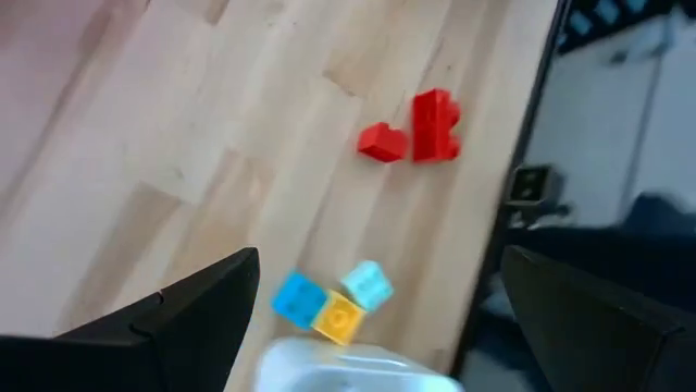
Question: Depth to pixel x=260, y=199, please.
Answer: 10.9in.

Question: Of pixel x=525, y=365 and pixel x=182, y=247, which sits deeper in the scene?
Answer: Pixel x=525, y=365.

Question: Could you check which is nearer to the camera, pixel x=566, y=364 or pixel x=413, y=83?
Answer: Pixel x=566, y=364.

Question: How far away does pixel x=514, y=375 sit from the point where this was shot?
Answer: 15.2in.

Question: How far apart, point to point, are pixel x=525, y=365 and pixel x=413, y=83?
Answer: 13.1in.

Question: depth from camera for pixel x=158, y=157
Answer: 9.7in.

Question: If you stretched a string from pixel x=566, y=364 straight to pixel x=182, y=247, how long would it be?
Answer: 9.6in.

